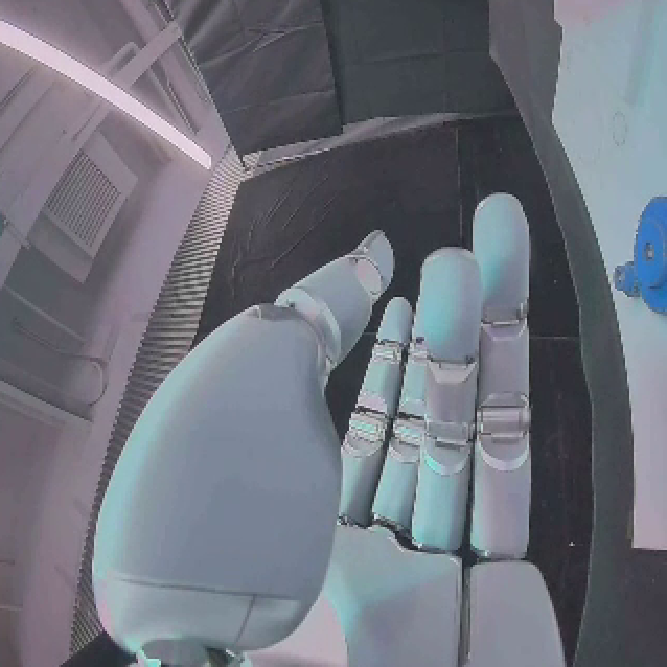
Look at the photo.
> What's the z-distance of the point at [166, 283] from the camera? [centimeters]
132.6 cm
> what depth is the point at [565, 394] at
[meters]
0.575 m
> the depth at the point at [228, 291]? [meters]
1.081 m
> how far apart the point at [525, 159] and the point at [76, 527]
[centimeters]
223.1 cm
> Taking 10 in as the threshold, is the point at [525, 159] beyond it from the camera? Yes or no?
yes
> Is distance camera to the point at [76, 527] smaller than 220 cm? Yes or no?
yes
